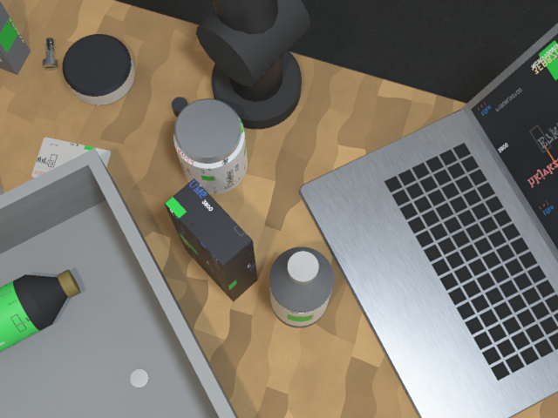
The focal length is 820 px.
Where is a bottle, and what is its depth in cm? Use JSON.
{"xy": [300, 286], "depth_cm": 80.2}
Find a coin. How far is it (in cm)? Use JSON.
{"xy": [139, 378], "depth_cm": 92.0}
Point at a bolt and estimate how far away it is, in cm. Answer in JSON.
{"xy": [50, 56], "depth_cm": 102.7}
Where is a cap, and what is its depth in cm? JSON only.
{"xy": [179, 104], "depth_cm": 100.1}
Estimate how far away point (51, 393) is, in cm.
91.7
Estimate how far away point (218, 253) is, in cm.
77.7
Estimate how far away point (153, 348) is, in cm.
93.1
